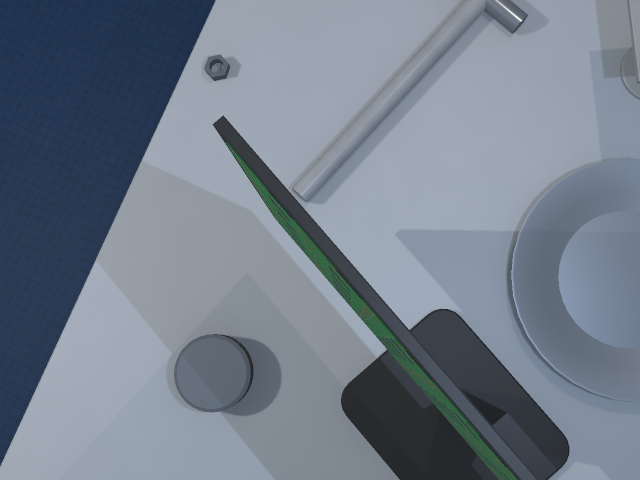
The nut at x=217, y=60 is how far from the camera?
around 918 mm

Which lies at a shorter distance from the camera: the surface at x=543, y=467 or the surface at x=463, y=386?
the surface at x=543, y=467

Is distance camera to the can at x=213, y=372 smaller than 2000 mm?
yes

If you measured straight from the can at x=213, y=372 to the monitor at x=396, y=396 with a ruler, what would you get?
around 205 mm

